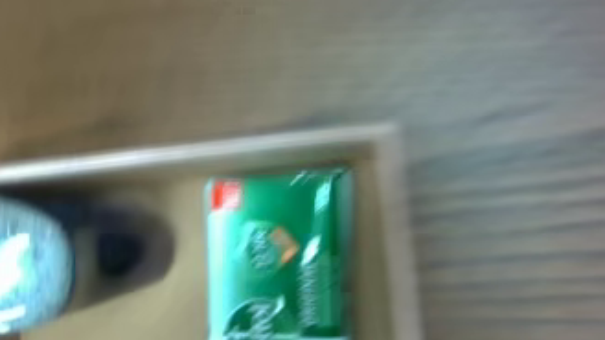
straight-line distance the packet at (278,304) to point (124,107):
0.119 meters
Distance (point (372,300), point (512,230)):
0.060 meters
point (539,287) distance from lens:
0.248 meters
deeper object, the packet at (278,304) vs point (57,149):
point (57,149)
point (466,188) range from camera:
0.254 meters
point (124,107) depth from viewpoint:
0.274 meters
